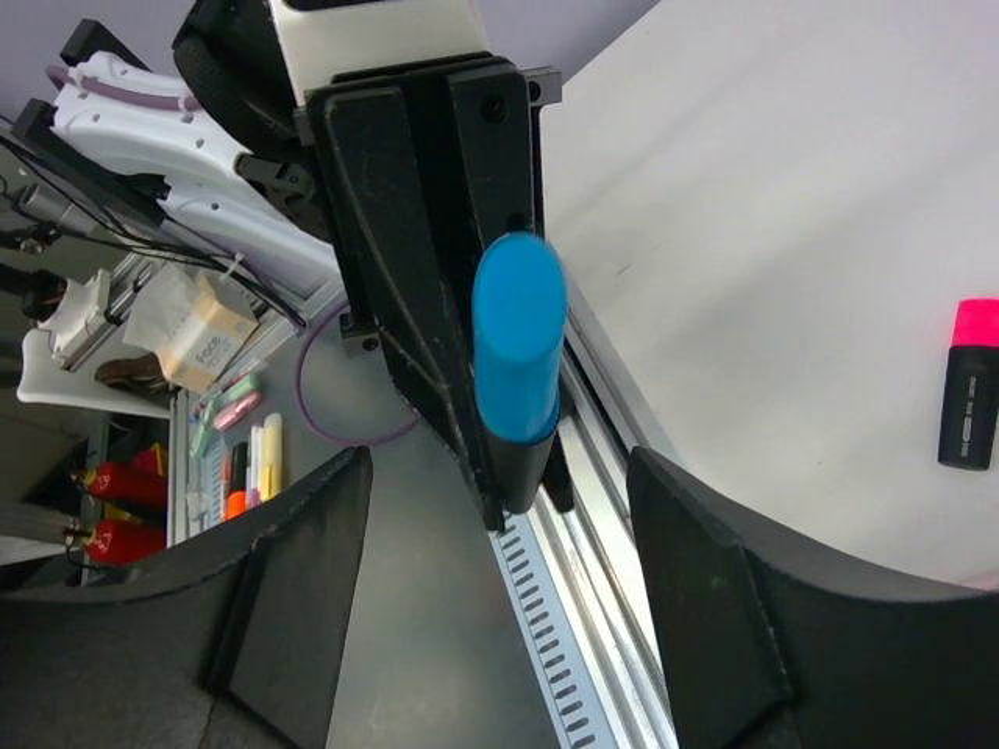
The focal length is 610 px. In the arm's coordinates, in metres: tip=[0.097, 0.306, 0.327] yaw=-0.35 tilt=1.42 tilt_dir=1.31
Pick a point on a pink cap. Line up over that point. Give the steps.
Pink cap: at (976, 326)
Spot straight below the gripper: (502, 462)
Gap right in the image ~ 0.150 m
Gap up in the image ~ 0.152 m
Image right, in the arm's axes = (cos(yaw), sin(yaw)) = (cos(-0.35), sin(-0.35)) = (0.939, -0.343)
Image up, in the arm's axes = (-sin(yaw), cos(yaw)) = (0.343, 0.939)
Move = gap right * image right + gap up * image up = 0.150 * (0.939, -0.343) + 0.152 * (0.343, 0.939) = (0.193, 0.091) m
New position = tip + move = (0.097, 0.306) + (0.193, 0.091) = (0.290, 0.397) m
Length of the move = sqrt(0.193**2 + 0.091**2) = 0.213 m
Already lined up (within 0.02 m)? 0.213 >= 0.02, so no
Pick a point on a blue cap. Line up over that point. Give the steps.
Blue cap: at (519, 295)
Spot straight below the gripper: (502, 462)
Gap right in the image ~ 0.035 m
Gap up in the image ~ 0.006 m
Image right, in the arm's axes = (cos(yaw), sin(yaw)) = (cos(-0.35), sin(-0.35)) = (0.939, -0.343)
Image up, in the arm's axes = (-sin(yaw), cos(yaw)) = (0.343, 0.939)
Move = gap right * image right + gap up * image up = 0.035 * (0.939, -0.343) + 0.006 * (0.343, 0.939) = (0.035, -0.006) m
New position = tip + move = (0.097, 0.306) + (0.035, -0.006) = (0.132, 0.300) m
Length of the move = sqrt(0.035**2 + (-0.006)**2) = 0.036 m
Already lined up (within 0.02 m)? 0.036 >= 0.02, so no
